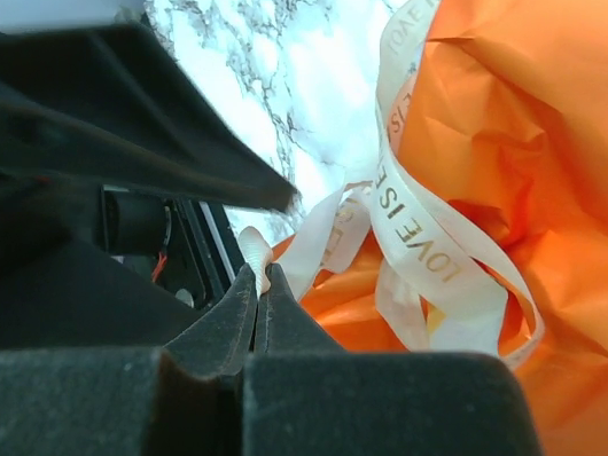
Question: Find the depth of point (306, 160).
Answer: Estimated at 33.3 centimeters.

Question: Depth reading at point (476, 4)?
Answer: 13.0 centimeters or so.

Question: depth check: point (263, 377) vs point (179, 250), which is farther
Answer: point (179, 250)

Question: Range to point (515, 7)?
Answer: Looks like 12.5 centimeters.

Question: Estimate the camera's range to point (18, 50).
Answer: About 10.8 centimeters from the camera.

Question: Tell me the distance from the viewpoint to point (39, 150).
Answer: Close to 10.3 centimeters.

